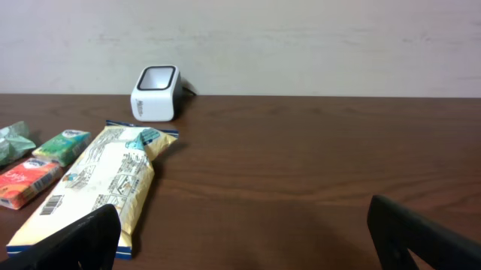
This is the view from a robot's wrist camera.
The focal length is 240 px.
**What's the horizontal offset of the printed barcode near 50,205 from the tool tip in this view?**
0.217 m to the left.

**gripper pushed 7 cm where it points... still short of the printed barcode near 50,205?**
Yep.

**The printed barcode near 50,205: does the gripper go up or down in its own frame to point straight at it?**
Down.

